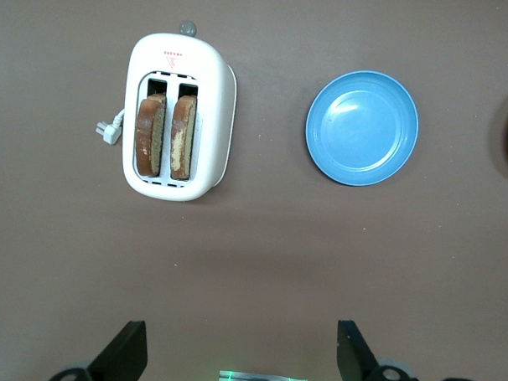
**Question:** If the gripper pushed the toaster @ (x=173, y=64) sideways away from itself, which way would the toaster slide, left or right, from the camera's view? Answer in JSON.
**Answer:** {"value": "left"}

**Question:** To centre the toaster, which direction would be counterproductive to pan, left or right? Answer in JSON.
**Answer:** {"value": "right"}

